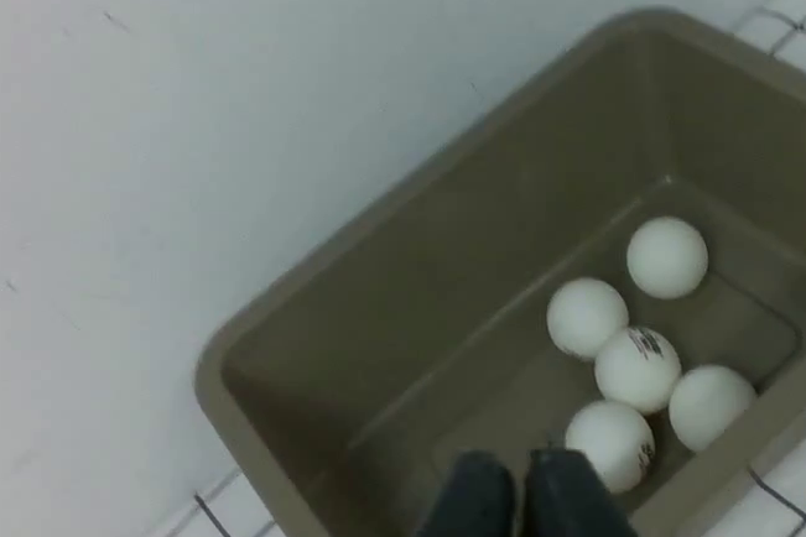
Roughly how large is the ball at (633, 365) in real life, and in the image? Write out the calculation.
Actual size ≈ 3.7 cm
Edge pixels: (599, 351), (673, 383)
Apparent size = sqrt((673 - 599)^2 + (383 - 351)^2) = 81 px
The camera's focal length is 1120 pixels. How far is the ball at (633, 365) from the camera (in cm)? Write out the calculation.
Distance = focal length * actual size / apparent size = 1120 * 3.7 / 81 = 51.2 cm
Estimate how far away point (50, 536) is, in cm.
54.5
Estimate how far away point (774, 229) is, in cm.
56.6
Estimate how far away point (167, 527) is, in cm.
58.0
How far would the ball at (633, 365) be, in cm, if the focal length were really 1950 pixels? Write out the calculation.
Distance = focal length * actual size / apparent size = 1950 * 3.7 / 81 = 89.1 cm
